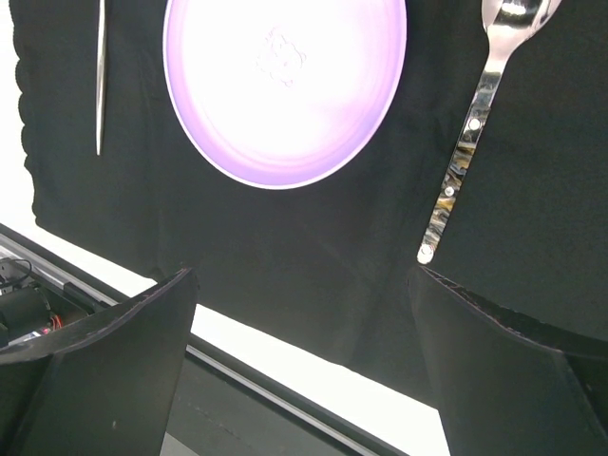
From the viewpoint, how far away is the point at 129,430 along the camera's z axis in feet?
0.305

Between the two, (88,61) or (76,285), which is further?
(76,285)

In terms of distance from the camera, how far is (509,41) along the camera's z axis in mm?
234

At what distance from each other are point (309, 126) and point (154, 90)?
0.584 feet

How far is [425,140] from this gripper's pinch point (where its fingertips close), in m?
0.173

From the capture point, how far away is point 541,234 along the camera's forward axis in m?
0.252

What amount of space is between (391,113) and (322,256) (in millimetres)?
132

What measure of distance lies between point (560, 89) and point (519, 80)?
0.024 meters

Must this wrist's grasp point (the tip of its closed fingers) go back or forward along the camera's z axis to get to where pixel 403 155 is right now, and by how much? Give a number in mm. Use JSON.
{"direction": "forward", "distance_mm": 131}

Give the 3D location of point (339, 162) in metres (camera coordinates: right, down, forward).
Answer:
(0.026, -0.053, 0.279)

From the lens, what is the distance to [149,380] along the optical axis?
0.105 m

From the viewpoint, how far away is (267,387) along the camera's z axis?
40.0cm

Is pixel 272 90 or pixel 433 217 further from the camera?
pixel 272 90

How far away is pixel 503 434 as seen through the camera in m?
0.080

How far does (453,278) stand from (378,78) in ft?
0.525

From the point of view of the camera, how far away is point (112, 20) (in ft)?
1.223

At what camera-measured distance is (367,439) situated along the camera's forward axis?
0.359 m

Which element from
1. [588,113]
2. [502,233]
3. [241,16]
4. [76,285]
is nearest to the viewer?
[588,113]

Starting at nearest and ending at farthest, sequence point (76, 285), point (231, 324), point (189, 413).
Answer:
1. point (231, 324)
2. point (189, 413)
3. point (76, 285)

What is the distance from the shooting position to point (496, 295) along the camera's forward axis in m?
0.273

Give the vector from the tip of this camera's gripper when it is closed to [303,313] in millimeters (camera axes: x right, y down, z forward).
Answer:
(0, 59, 203)

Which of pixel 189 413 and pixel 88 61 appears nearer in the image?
pixel 88 61

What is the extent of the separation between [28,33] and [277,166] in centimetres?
37.0

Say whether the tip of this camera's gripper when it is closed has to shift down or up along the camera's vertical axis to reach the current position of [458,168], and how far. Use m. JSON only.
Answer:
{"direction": "up", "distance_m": 0.064}

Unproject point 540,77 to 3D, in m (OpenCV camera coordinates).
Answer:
(0.149, -0.099, 0.232)

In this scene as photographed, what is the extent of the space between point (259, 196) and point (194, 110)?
9.6 centimetres

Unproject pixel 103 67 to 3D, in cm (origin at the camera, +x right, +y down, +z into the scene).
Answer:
(-21.5, -17.5, 39.0)
